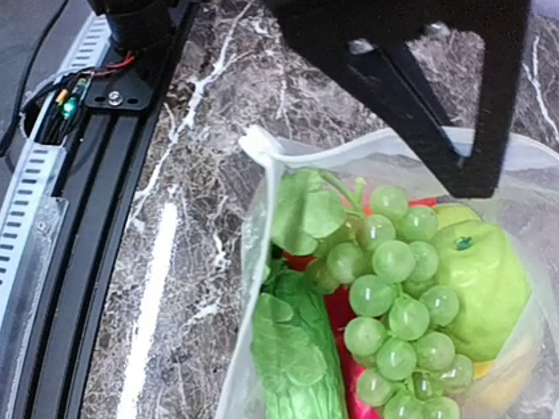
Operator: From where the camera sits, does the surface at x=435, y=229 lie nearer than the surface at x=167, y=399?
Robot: Yes
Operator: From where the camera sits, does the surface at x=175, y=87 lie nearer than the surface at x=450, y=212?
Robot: No
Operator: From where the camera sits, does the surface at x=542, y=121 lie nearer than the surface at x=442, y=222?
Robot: No
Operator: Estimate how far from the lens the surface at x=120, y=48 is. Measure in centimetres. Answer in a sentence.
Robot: Along the camera's viewing axis, the surface at x=120, y=48 is 42.9 cm out.
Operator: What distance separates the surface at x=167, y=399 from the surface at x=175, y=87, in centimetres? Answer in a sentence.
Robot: The distance from the surface at x=167, y=399 to the surface at x=175, y=87 is 28.6 cm.
